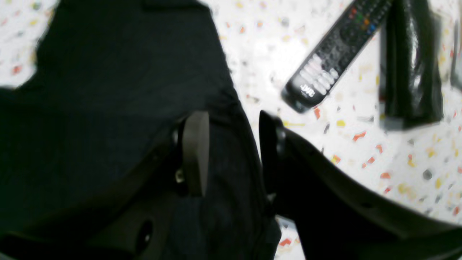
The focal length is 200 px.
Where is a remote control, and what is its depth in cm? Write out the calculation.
Position in the image: (310, 84)
Opposite edges: (322, 38), (352, 61)
Size in the image = sqrt((352 - 322)**2 + (61 - 38)**2) = 38 px
Physical size ~ 4.2 cm
Distance from the camera = focal length * physical size / size in the image = 200 * 4.2 / 38 = 22.1 cm
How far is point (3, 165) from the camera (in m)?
0.20
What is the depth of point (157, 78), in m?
0.23
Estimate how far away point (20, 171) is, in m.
0.20
